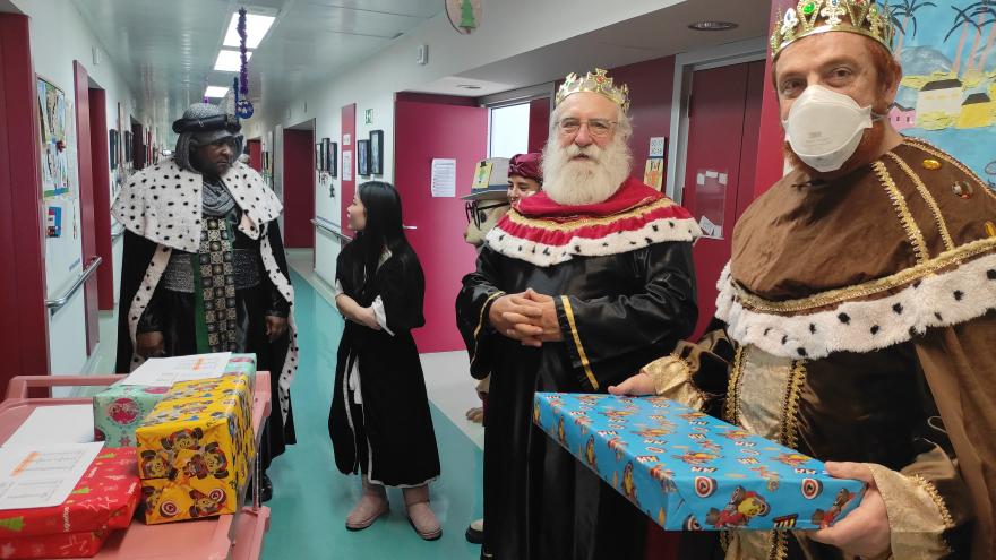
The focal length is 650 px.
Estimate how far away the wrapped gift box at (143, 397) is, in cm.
114.6
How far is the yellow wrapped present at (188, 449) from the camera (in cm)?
99.5
